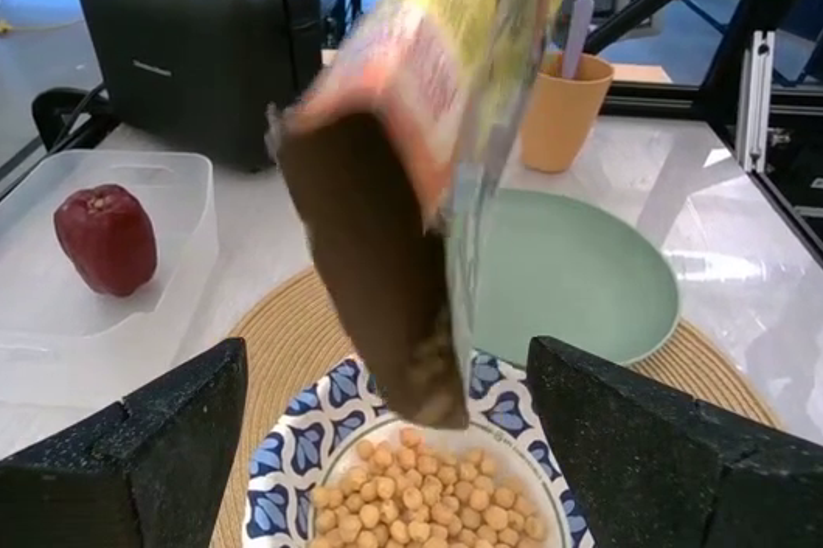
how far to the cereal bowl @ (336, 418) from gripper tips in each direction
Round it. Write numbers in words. left: one centimetre / down: twelve centimetres / forward: fifteen centimetres
